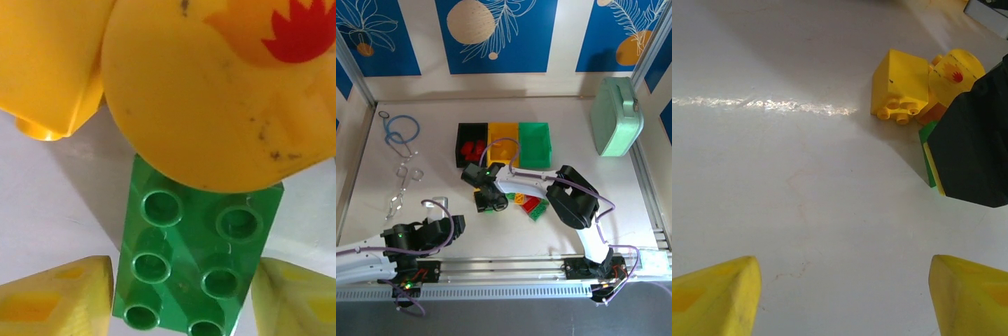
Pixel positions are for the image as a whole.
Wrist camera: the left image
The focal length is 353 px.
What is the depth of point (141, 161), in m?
0.074
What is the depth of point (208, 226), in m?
0.076
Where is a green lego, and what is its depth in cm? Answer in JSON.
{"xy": [194, 265], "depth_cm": 8.1}
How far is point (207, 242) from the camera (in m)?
0.078
